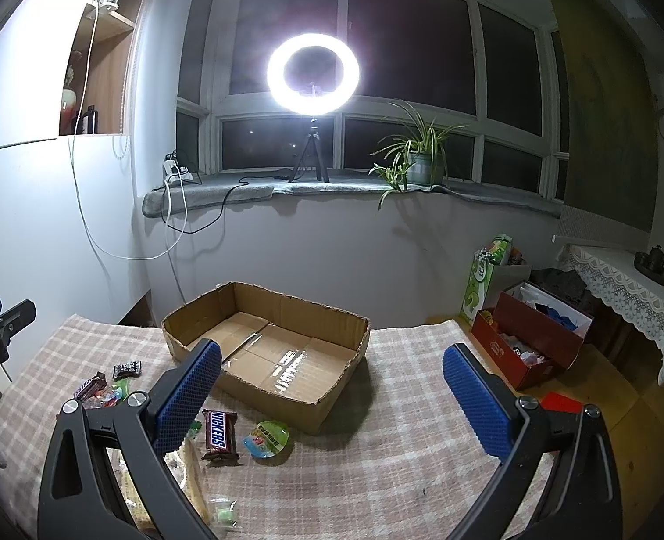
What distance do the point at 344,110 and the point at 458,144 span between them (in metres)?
0.717

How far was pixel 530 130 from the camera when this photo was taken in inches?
52.01

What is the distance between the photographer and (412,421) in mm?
267

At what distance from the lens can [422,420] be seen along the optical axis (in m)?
0.267

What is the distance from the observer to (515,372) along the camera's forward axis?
0.549 m

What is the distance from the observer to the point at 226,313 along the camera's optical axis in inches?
17.38

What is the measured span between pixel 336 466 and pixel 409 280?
681 mm

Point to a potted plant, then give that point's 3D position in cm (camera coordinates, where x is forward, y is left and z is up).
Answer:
[419,165], at (68.4, -24.3, 28.8)

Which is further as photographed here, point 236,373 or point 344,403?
point 236,373

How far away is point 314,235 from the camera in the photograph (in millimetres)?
750

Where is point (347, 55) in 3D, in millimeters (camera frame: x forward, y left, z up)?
(595, -45, 613)

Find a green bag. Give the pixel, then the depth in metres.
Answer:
(485,278), 0.758 metres

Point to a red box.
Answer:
(534,340)

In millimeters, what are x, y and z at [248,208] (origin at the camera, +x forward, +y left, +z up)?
(706, 229, 168)

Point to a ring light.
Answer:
(313, 73)

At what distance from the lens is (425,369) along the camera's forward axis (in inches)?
13.66

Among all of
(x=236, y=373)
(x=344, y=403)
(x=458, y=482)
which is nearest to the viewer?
(x=458, y=482)

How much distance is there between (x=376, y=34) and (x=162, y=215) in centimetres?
146.5

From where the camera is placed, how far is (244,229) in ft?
2.388

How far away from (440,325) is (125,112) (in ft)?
3.249

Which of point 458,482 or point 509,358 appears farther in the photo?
point 509,358

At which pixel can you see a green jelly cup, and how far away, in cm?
[266,436], 22.8 cm
